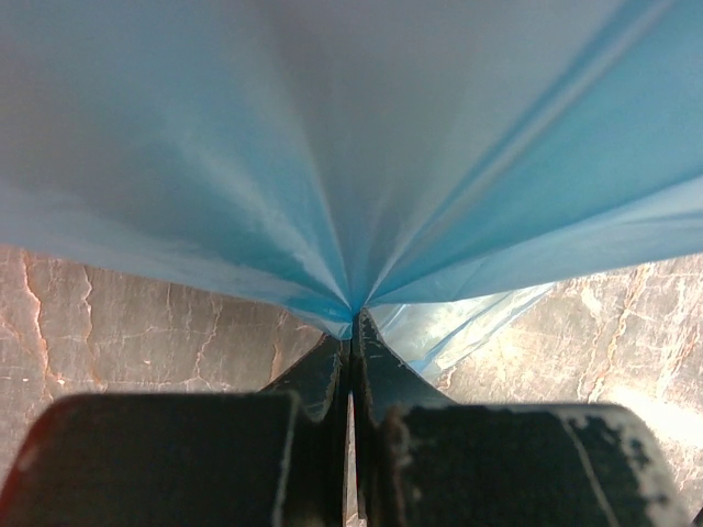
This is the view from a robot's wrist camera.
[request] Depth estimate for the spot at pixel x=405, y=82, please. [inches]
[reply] approx. 5.7 inches
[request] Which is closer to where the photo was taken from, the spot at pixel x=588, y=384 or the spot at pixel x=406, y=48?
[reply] the spot at pixel x=406, y=48
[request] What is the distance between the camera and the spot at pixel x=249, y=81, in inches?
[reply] approx. 5.8 inches
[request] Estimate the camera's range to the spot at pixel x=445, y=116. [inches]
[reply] approx. 5.8 inches
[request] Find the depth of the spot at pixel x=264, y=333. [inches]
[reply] approx. 6.5 inches
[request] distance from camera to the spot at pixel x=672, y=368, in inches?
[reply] approx. 6.4 inches
